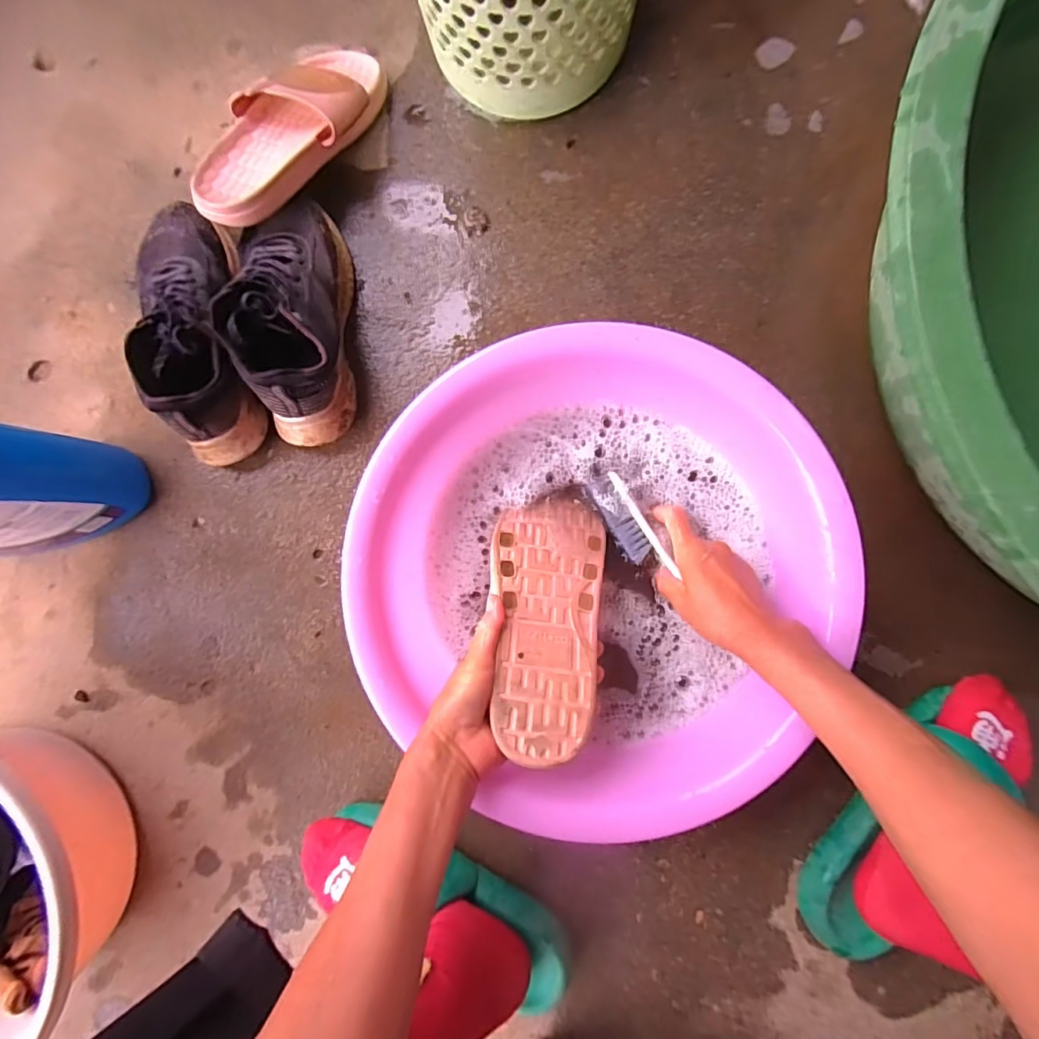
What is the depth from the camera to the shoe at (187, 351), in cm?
51.5
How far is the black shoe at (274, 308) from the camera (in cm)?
50.8
